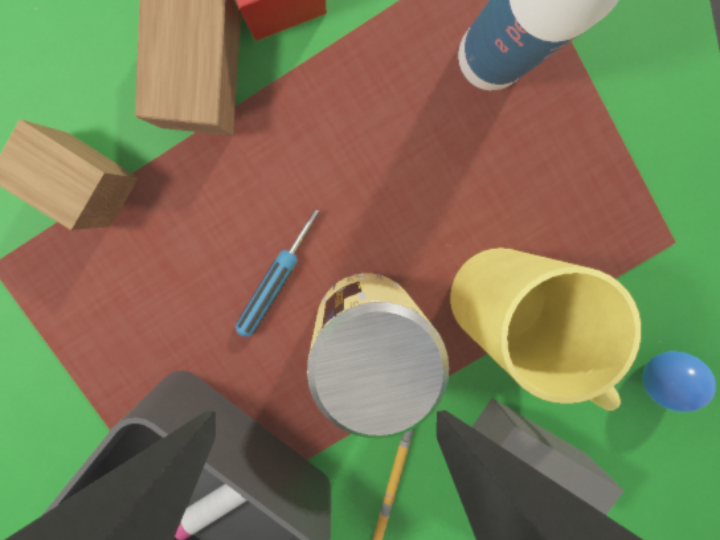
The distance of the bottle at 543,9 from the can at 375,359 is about 18 cm.
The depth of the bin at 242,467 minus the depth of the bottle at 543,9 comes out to 8 cm.
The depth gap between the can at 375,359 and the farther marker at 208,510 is 10 cm.
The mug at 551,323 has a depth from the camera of 32 cm.
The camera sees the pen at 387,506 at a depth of 35 cm.
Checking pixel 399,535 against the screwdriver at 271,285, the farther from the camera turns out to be pixel 399,535.
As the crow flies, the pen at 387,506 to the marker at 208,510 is 14 cm.
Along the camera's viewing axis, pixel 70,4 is 30 cm out.
